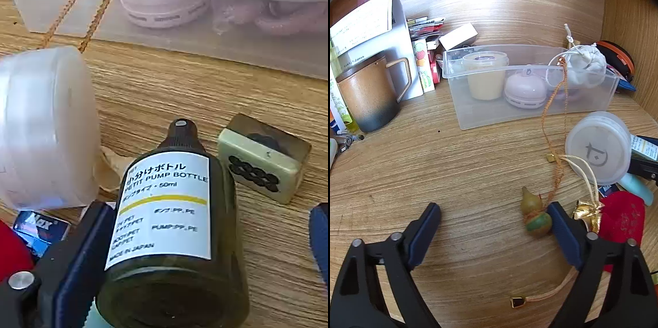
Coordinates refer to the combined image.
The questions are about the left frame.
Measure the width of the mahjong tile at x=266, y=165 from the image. Approx. 3.5cm
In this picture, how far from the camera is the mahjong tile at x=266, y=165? Approx. 12.9cm
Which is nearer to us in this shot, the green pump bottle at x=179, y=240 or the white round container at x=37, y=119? The green pump bottle
